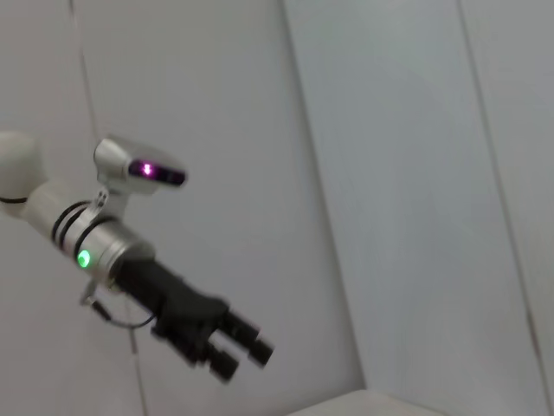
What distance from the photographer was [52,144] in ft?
2.77

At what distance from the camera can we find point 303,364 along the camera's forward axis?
3.228ft

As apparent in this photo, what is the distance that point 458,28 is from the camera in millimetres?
618

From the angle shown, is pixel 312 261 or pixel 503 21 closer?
pixel 503 21

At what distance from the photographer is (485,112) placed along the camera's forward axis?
60.3 cm

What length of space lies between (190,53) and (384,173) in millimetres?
405

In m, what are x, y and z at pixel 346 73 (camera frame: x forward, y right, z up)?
(0.835, 0.101, 0.216)

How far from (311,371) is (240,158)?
1.378 feet

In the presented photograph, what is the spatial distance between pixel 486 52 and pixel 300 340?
0.61 m

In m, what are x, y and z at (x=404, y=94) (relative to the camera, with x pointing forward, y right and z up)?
(0.721, 0.167, 0.157)

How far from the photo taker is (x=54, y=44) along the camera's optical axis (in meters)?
0.84

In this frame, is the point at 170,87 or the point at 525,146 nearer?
the point at 525,146

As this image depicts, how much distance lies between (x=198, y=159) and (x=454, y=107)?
460mm

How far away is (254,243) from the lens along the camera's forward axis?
37.94 inches

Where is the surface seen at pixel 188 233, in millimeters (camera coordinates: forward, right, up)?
(920, -166, -43)

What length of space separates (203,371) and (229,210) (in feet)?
0.94

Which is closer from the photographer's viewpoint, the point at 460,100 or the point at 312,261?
the point at 460,100

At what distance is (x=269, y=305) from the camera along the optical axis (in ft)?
3.17

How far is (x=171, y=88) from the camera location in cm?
91.2

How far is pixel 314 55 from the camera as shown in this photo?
35.75 inches

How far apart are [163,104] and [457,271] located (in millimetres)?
553
